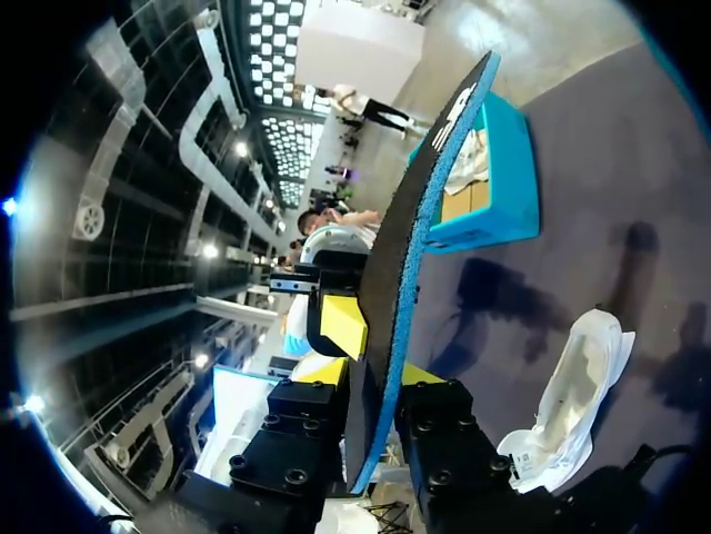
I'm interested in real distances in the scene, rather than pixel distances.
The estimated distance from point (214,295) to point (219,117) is 16.9 feet.
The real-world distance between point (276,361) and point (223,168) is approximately 17.5 feet.
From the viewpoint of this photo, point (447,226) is 1.4 feet away.
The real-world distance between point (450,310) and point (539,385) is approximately 1.0 feet.
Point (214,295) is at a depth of 19.5 feet.
